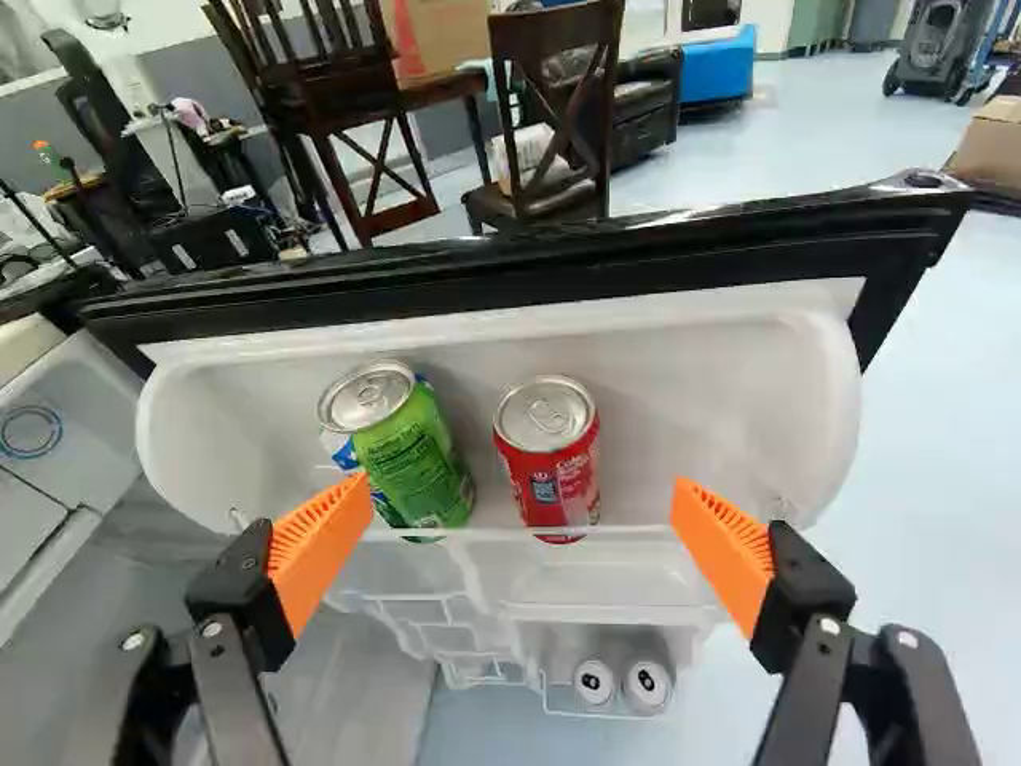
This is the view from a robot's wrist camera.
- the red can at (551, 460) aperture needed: 4.8 centimeters
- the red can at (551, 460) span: 10.2 centimeters
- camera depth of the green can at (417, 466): 21.0 centimeters
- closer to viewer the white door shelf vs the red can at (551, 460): The red can
